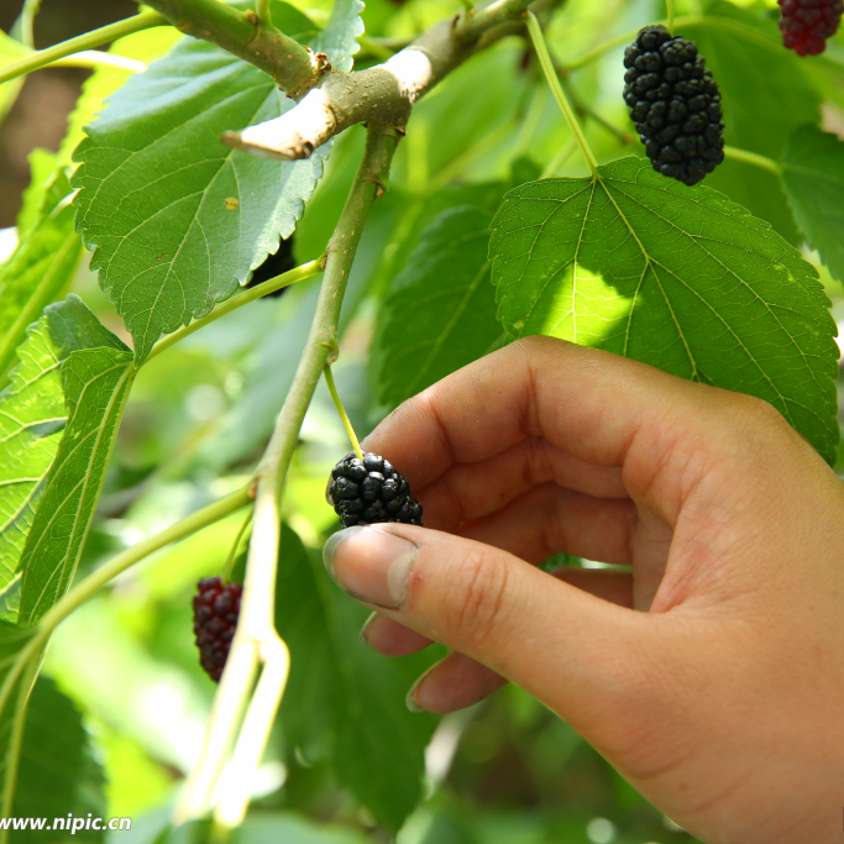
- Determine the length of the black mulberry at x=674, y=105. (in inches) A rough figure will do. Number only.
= 1
